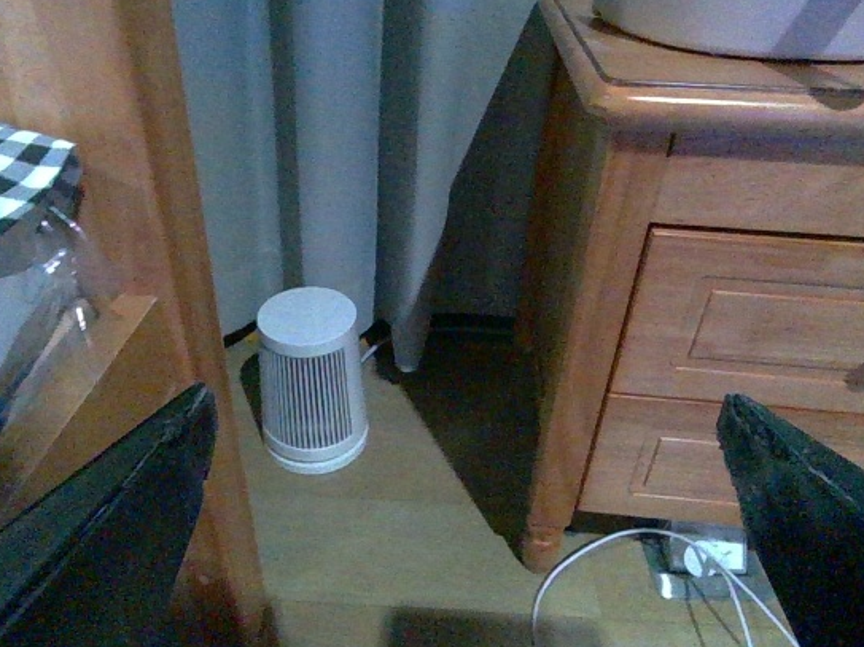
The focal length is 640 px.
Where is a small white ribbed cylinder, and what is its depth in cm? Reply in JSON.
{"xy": [311, 379], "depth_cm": 72.2}
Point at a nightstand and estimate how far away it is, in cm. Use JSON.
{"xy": [729, 189], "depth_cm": 39.0}
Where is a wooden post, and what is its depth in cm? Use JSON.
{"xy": [164, 126], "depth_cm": 33.3}
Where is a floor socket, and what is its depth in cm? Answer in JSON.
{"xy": [704, 554], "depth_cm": 65.0}
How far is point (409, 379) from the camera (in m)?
0.930
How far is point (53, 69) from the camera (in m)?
0.284
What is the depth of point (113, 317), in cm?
31.7
